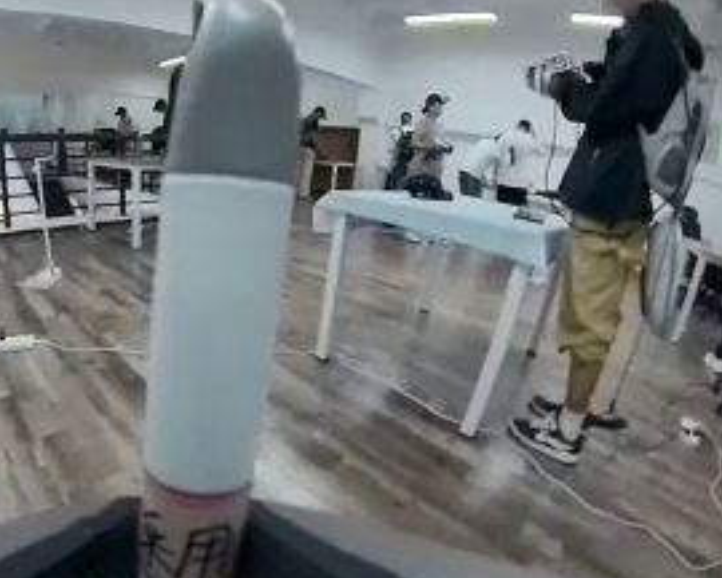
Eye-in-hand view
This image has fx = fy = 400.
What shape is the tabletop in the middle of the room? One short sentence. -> The tabletop is rectangular.
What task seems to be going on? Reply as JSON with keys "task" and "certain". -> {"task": "holding or moving a marker-like object", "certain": false}
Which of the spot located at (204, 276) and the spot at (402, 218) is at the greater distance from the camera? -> It's the spot at (402, 218).
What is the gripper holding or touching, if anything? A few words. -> a pale, marker-like tube with a grey top
